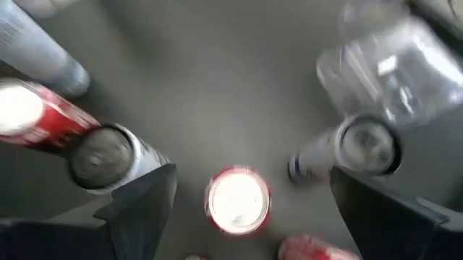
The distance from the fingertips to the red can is 11.6 cm.
